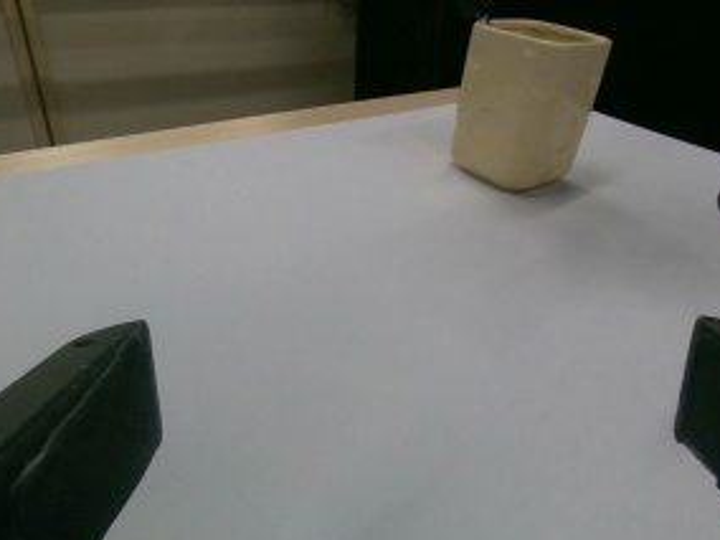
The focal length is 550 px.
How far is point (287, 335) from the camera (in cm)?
26.3
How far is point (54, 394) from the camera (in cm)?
6.7
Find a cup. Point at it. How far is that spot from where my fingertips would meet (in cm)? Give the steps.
Where the fingertips would meet: pixel (410, 341), depth ≈ 11.4 cm
Cup: pixel (536, 59), depth ≈ 36.6 cm
Ahead = object depth - fingertip depth = 36.6 - 11.4 = 25.2 cm
Right of the fingertips ≈ 10.6 cm
Down from the fingertips ≈ -17.2 cm
Distance = sqrt(ahead^2 + right^2 + down^2) = sqrt(25.2^2 + 10.6^2 + (-17.2)^2) = 32.3 cm
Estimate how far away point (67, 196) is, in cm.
35.2
